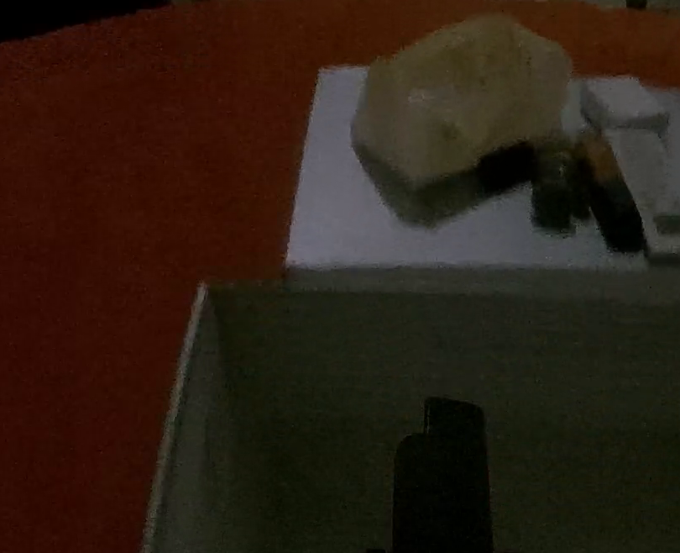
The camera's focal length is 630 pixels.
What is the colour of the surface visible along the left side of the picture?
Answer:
The surface along the left side is a dark reddish-orange.
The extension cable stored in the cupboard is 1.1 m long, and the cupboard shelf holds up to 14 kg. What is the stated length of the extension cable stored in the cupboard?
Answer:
The extension cable is stated to be 1.1 m long.
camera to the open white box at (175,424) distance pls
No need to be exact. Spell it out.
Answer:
twenty-three centimetres
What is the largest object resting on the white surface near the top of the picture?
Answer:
A pale yellowish, faceted lump
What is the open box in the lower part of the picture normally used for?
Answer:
Holding or storing items
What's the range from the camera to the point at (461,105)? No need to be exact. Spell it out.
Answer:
forty-one centimetres
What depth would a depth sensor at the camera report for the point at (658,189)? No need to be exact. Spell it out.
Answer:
forty-one centimetres
